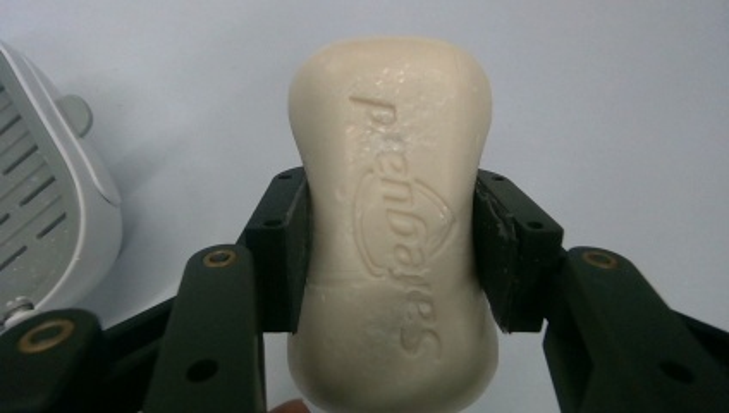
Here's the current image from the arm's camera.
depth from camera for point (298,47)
0.214 metres.

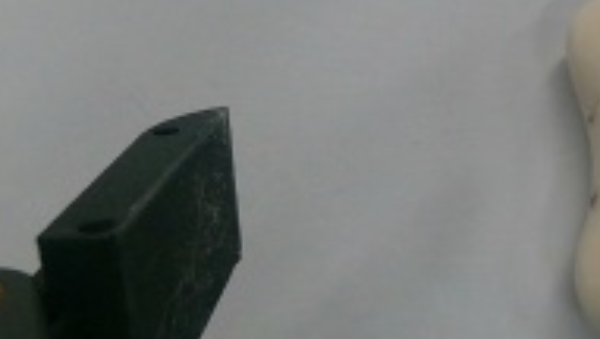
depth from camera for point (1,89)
0.195 metres.

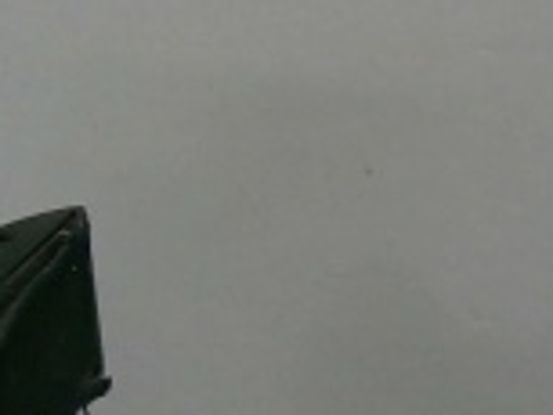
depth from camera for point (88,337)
0.093 metres.

